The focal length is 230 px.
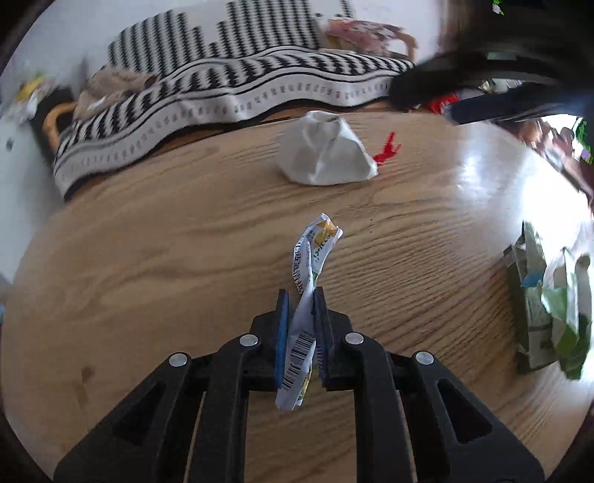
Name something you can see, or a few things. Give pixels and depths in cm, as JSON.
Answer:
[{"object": "twisted wrapper", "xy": [310, 275], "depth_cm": 12.0}, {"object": "rounded wooden table", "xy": [149, 268], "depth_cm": 15.0}]

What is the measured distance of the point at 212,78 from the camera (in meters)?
0.57

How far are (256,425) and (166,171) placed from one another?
27.0 cm

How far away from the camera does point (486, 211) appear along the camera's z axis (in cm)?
17.5

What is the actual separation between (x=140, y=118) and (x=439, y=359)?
868 mm

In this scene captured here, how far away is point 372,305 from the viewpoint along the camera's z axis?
0.13 metres

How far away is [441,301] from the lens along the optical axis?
125mm

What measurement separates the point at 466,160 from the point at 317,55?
0.77 meters

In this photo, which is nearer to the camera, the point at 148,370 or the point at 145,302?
the point at 148,370

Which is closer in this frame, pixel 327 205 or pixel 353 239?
pixel 353 239

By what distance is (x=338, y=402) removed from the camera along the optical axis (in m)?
0.10

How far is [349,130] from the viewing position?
167 millimetres

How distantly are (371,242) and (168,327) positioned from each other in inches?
5.87

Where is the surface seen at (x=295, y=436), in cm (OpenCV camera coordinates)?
(-0.1, 9.7, 8.4)

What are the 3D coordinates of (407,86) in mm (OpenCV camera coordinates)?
(48, -69, 75)

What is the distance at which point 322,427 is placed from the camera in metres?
0.09

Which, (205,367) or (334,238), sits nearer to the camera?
(205,367)

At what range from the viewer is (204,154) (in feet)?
0.82
